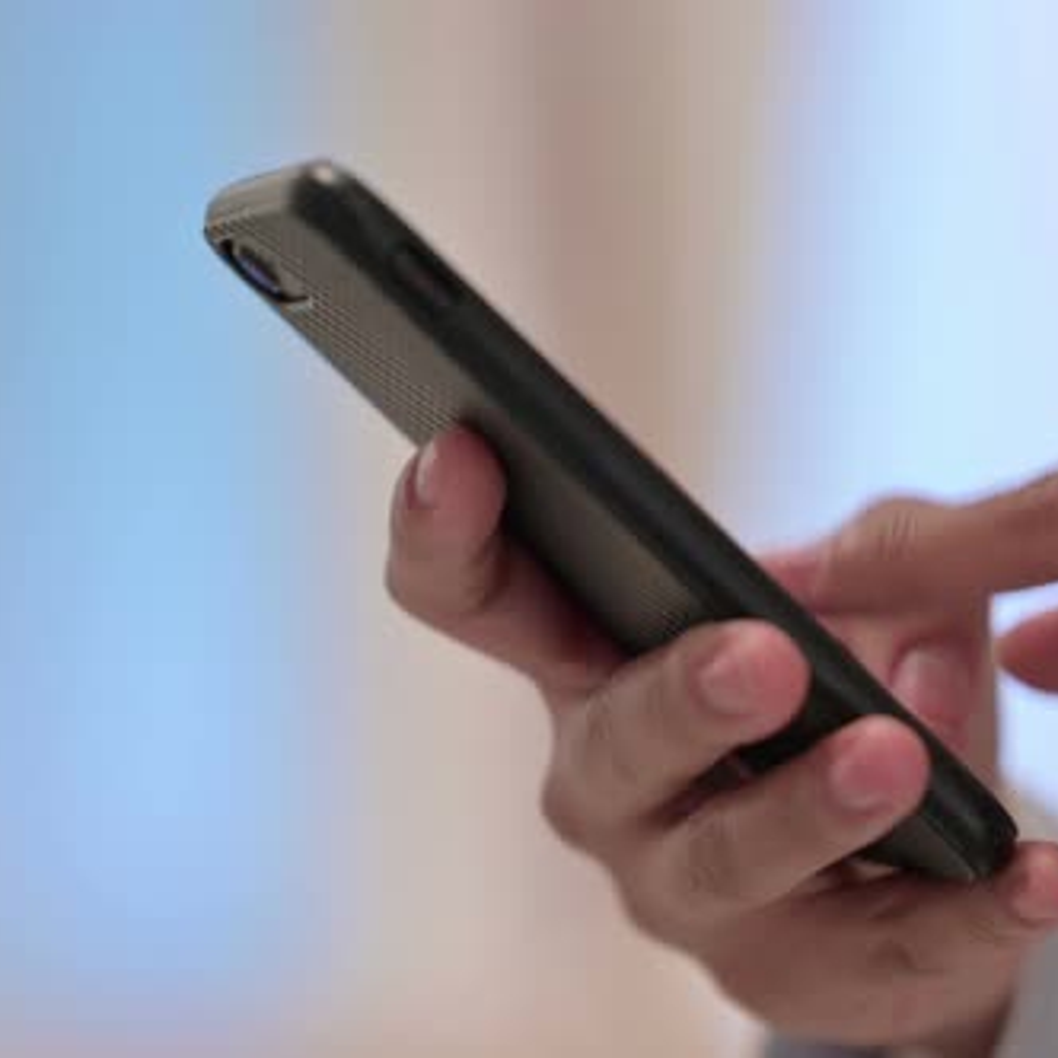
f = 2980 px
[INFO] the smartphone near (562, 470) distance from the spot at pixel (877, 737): 5.9 cm
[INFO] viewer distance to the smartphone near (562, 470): 40.4 cm
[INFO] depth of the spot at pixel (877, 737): 41.8 cm
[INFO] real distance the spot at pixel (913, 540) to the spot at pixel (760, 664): 7.9 cm
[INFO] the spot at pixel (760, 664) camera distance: 41.2 cm
